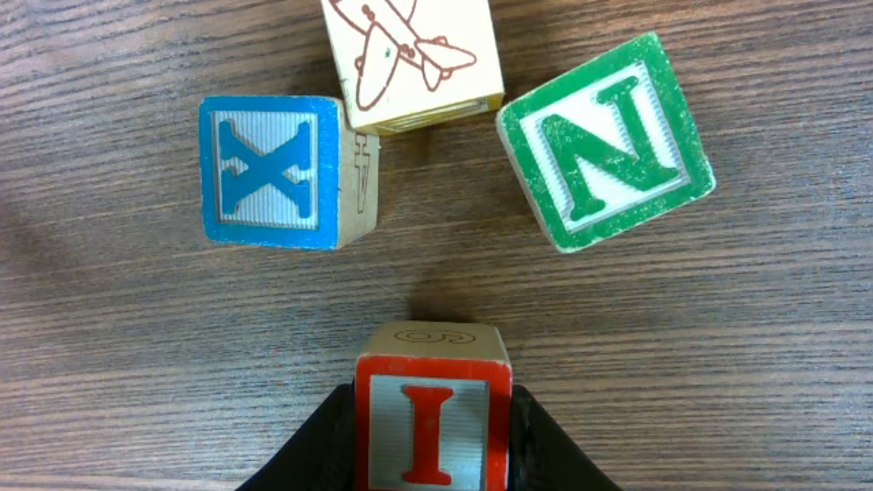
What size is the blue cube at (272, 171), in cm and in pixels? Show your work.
True size ≈ 3.8 cm
Endpoints: (201, 170), (377, 174)
Size in pixels = sqrt((377 - 201)^2 + (174 - 170)^2) = 176 px
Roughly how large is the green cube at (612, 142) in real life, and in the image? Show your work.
True size ≈ 3.0 cm
Endpoints: (522, 182), (688, 109)
Size in pixels = sqrt((688 - 522)^2 + (182 - 109)^2) = 181 px
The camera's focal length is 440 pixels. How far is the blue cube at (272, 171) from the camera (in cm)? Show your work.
Depth = focal length * true size / size in pixels = 440 * 3.8 / 176 = 9.5 cm
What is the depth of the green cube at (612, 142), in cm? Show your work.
Depth = focal length * true size / size in pixels = 440 * 3.0 / 181 = 7.3 cm
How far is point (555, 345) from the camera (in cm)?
11.6
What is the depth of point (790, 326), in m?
0.11
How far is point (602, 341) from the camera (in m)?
0.11
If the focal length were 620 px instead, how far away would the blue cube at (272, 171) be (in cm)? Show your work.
Depth = focal length * true size / size in pixels = 620 * 3.8 / 176 = 13.4 cm
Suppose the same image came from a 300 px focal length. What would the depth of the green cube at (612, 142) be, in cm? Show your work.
Depth = focal length * true size / size in pixels = 300 * 3.0 / 181 = 5.0 cm
